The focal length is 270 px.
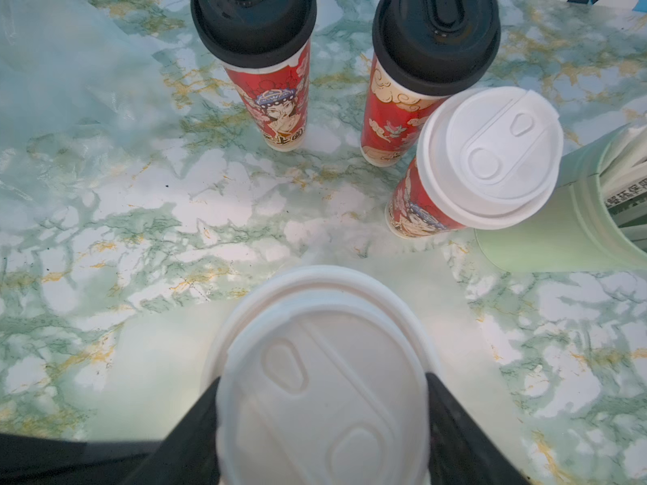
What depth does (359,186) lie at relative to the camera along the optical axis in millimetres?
351

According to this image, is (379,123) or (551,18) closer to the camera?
(379,123)

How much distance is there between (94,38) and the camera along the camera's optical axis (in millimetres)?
359

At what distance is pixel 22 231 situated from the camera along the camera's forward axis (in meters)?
0.320

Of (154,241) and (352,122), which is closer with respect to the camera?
(154,241)

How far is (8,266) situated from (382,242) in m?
0.457

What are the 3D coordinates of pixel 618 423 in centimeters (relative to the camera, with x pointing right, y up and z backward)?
(34.1, -19.7, -32.9)

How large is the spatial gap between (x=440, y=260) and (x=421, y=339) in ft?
0.877

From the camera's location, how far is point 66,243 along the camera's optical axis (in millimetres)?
322

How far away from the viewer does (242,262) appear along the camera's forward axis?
1.082ft

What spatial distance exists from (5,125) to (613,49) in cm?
84.5

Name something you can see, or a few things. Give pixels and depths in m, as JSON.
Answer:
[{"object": "red-printed milk tea cup", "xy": [321, 378], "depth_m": 0.088}]

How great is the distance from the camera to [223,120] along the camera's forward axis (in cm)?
35.3

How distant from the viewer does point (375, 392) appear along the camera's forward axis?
0.088 meters

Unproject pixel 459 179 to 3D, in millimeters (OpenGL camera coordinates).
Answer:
(86, 38, -175)

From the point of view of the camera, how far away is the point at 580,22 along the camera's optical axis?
40.3 centimetres

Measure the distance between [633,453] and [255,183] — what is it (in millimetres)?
531
